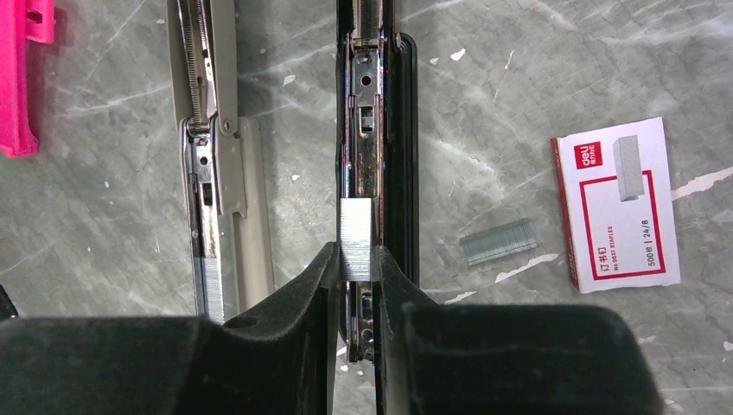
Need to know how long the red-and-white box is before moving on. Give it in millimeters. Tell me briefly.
Roughly 66mm at its longest.

